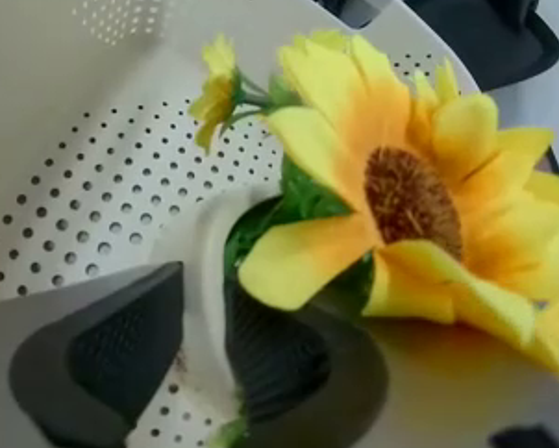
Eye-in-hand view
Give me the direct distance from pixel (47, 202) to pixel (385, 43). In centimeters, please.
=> 24.1 centimeters
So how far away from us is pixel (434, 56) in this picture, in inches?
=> 6.5 inches
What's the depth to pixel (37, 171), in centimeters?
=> 12.7 centimeters
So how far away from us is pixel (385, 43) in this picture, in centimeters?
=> 16.3 centimeters
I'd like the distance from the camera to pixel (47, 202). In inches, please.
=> 5.1 inches
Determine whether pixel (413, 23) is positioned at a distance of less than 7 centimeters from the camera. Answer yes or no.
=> no
